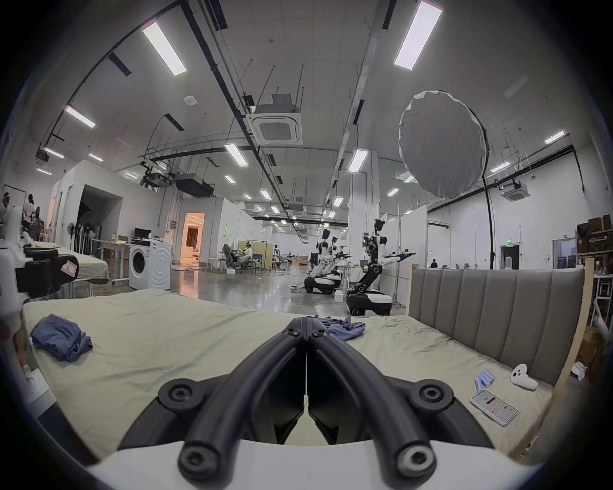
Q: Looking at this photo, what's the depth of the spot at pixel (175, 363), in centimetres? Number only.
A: 37.2
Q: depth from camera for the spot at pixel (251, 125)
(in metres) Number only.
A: 2.993
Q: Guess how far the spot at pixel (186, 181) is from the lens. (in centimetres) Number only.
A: 578.0
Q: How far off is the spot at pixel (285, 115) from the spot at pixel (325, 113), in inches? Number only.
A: 108.8
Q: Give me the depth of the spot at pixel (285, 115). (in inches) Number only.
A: 108.9
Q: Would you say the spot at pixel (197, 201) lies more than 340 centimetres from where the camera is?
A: yes
